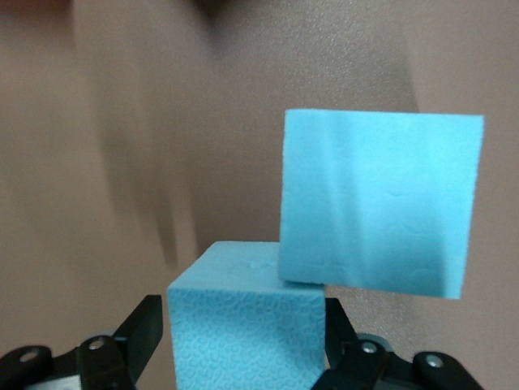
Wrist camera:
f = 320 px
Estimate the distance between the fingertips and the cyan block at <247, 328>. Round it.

about 0.05 metres

